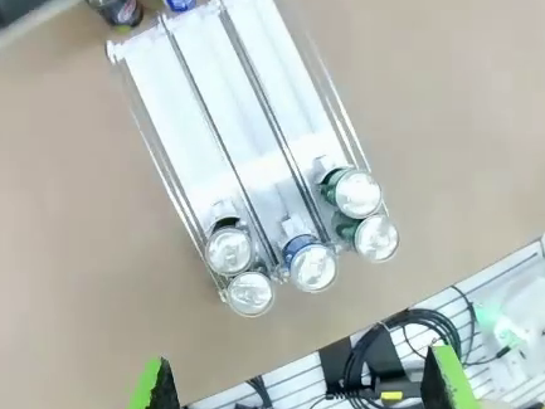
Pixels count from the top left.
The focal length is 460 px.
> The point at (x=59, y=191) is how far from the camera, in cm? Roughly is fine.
Looks like 58 cm.
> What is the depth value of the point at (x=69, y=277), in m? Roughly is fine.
It's 0.60 m away.
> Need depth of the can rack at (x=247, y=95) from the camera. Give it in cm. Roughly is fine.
Close to 59 cm.
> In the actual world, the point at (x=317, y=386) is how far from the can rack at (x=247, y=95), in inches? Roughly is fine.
approx 21 in
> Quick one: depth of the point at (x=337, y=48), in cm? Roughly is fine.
I'd estimate 60 cm.
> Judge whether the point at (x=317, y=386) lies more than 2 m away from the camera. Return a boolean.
False
